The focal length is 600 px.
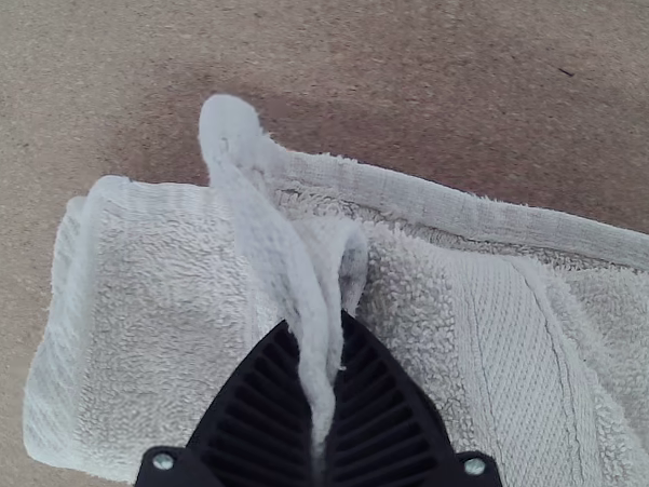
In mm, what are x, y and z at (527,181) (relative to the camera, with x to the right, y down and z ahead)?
(66, -20, 183)

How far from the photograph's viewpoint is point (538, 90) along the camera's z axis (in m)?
0.181

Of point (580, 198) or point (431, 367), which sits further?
point (580, 198)

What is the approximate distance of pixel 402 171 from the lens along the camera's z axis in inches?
7.28

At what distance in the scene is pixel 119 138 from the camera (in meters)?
0.190

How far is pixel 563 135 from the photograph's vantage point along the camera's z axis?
18.1 centimetres

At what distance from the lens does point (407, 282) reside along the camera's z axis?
6.31 inches

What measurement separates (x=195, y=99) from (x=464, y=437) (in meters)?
0.134

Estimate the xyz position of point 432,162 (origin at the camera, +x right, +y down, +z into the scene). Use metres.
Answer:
(0.034, -0.026, 0.184)

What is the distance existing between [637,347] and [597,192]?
5.4 cm

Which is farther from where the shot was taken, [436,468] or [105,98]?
[105,98]

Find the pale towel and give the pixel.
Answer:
(168, 292)

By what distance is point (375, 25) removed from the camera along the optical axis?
0.601ft

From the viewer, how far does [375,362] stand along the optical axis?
12.3 cm

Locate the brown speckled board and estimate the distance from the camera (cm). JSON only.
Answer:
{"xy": [428, 55], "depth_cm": 18.3}

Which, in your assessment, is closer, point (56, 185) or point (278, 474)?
point (278, 474)

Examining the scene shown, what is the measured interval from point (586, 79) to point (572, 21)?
0.022 metres

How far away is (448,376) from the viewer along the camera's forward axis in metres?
0.157

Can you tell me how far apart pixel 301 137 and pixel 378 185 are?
0.031 meters
